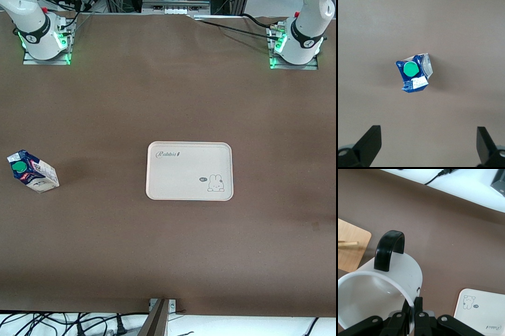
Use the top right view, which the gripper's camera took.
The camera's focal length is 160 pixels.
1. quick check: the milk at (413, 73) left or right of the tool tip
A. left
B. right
A. left
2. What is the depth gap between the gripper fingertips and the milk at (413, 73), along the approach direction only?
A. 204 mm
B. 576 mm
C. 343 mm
A. 204 mm
